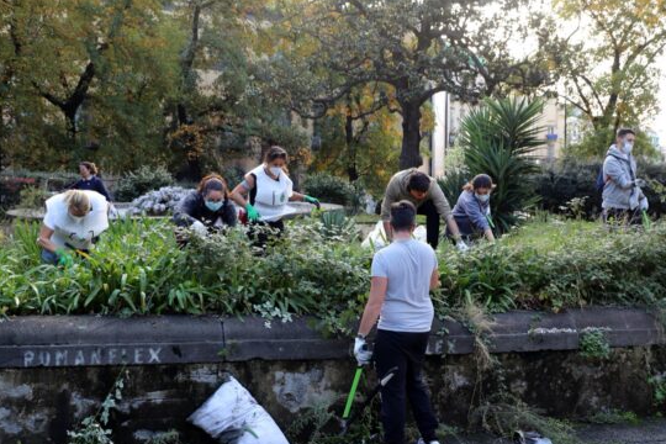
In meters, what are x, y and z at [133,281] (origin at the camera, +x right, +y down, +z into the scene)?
(-1.42, 0.43, 5.56)

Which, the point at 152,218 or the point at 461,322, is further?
the point at 152,218

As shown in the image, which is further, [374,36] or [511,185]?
[374,36]

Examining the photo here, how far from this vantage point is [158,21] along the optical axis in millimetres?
28261

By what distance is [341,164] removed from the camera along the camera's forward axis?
119ft

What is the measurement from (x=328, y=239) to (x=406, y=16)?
16.9 m

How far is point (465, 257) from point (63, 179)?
18.0 m

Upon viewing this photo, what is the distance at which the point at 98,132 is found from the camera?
2791 cm

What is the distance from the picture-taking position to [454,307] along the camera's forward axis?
19.9 ft

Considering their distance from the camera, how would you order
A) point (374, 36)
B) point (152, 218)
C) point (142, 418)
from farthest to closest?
point (374, 36) → point (152, 218) → point (142, 418)

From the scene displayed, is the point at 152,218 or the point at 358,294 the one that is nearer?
the point at 358,294

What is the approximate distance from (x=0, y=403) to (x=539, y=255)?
14.3 ft

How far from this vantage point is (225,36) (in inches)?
1185

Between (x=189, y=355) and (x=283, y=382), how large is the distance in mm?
719

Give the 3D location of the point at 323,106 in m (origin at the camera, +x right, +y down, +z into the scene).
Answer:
(-0.30, -3.71, 25.26)

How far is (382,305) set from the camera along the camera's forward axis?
5.14 m

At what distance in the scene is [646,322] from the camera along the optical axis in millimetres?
6432

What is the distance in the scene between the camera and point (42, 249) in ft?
22.9

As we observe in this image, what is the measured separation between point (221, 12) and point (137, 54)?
476 centimetres

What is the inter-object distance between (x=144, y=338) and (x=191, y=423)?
67cm

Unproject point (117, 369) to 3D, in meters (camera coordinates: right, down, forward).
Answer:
(-1.43, 0.98, 5.17)

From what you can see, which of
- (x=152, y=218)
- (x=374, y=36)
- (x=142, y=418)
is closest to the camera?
(x=142, y=418)

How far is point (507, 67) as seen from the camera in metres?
22.7
